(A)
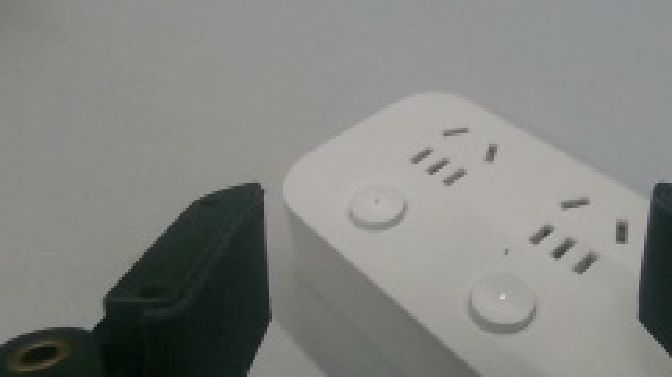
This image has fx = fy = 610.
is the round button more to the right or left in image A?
right
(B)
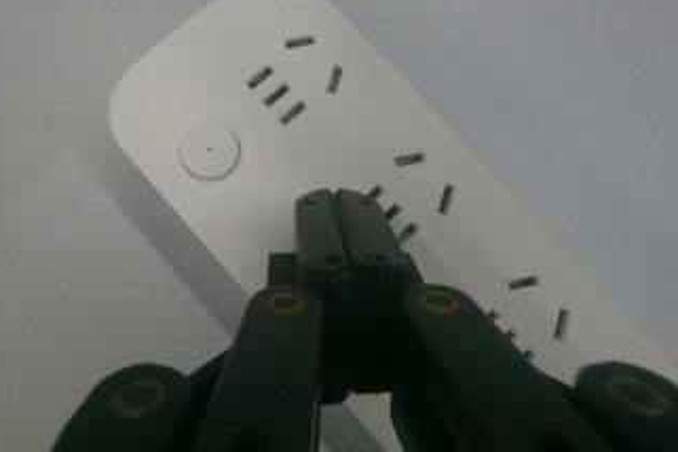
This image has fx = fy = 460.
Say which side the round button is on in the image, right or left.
left
